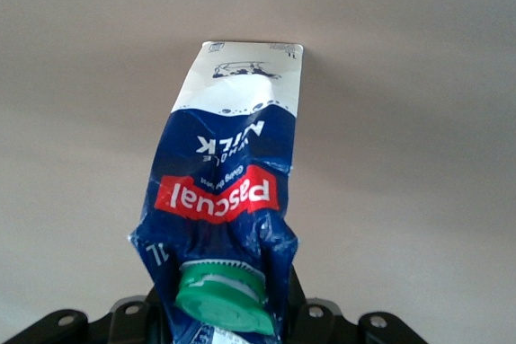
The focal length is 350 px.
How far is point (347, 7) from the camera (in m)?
0.235
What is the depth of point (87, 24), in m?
0.259
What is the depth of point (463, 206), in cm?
33.0
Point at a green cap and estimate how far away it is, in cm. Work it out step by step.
Pixel: (221, 295)
Edges: (179, 288), (261, 304)
Size in the image = sqrt((261 - 179)^2 + (304 - 288)^2) = 84 px
True size: about 2.8 cm
Depth = focal length * true size / size in the image = 350 * 2.8 / 84 = 11.7 cm
